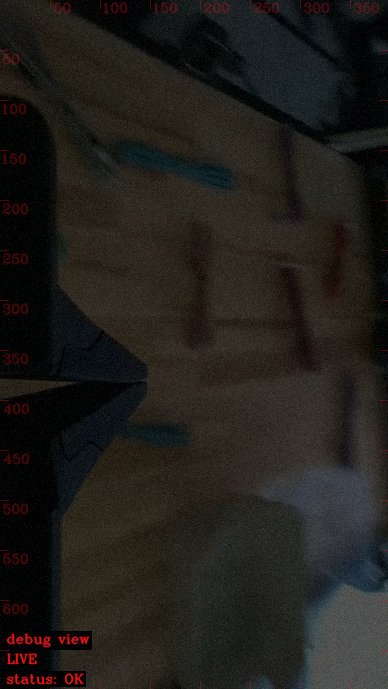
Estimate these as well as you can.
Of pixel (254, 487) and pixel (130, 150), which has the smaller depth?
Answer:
Pixel (130, 150)
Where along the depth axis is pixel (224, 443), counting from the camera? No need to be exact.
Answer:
44 centimeters
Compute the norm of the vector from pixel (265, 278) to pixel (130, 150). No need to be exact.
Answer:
24 centimeters
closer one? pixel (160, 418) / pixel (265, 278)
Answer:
Pixel (160, 418)
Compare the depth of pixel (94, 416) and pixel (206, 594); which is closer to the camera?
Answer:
Pixel (94, 416)
